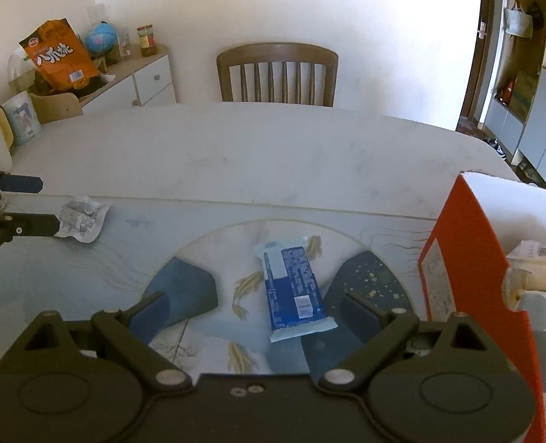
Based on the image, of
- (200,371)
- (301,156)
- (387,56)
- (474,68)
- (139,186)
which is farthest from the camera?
(474,68)

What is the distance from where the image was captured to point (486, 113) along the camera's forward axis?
2135mm

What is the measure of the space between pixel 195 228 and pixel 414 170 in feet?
1.01

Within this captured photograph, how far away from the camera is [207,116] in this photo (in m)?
0.49

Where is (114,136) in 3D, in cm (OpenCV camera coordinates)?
(-29.6, -16.4, 46.6)

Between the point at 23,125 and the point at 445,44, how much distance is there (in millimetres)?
1442

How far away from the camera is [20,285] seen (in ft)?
0.75

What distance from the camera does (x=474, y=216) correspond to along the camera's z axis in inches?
6.42

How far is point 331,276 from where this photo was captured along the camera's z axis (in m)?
0.25

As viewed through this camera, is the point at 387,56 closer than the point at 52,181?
No

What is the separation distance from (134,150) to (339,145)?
326 mm

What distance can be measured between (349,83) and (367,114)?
0.66m

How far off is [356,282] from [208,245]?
145 mm

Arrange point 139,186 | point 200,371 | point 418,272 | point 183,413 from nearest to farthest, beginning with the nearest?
point 183,413, point 200,371, point 418,272, point 139,186

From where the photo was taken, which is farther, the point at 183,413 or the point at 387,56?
the point at 387,56

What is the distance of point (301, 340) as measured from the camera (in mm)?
208

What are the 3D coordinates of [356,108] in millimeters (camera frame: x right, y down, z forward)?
(358, -476, 1111)

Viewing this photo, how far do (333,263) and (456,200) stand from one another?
12.6 centimetres

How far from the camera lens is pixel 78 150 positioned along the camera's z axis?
0.44 m

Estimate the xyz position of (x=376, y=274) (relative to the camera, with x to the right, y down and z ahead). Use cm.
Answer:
(9.7, 4.9, 25.2)

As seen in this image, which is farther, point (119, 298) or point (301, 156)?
point (301, 156)

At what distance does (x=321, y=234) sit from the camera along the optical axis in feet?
0.95

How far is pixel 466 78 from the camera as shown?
2.955ft
